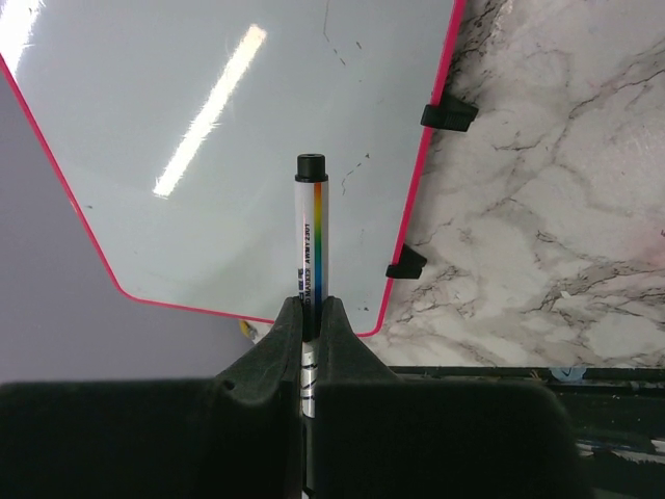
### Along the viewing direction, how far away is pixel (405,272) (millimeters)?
Around 365 mm

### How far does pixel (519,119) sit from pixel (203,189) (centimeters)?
Around 24.1 cm

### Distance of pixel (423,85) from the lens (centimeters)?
Around 24.8 cm

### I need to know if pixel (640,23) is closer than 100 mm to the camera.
No

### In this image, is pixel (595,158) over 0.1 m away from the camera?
Yes

